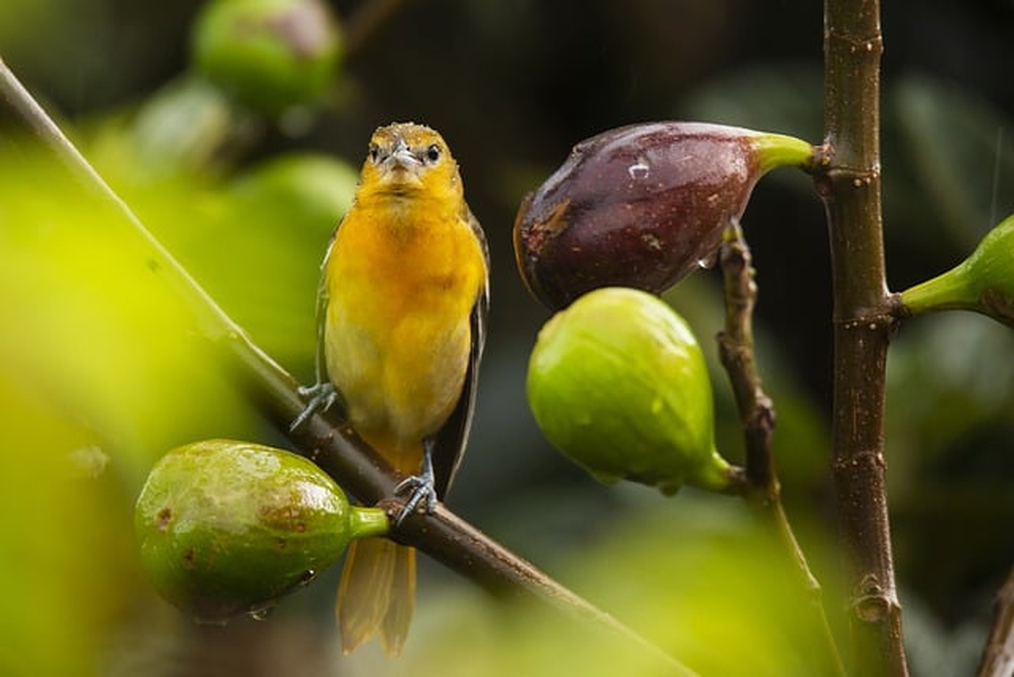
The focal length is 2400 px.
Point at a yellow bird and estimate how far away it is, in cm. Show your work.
Location: (403, 348)
Edge pixels: (384, 647), (412, 124)
Size in pixels = sqrt((412 - 384)^2 + (647 - 124)^2) = 524 px
Real size: about 16.5 cm
Depth = focal length * real size / size in pixels = 2400 * 16.5 / 524 = 75.6 cm
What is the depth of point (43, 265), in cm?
33.5
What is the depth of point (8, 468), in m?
0.320
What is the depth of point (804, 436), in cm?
77.9
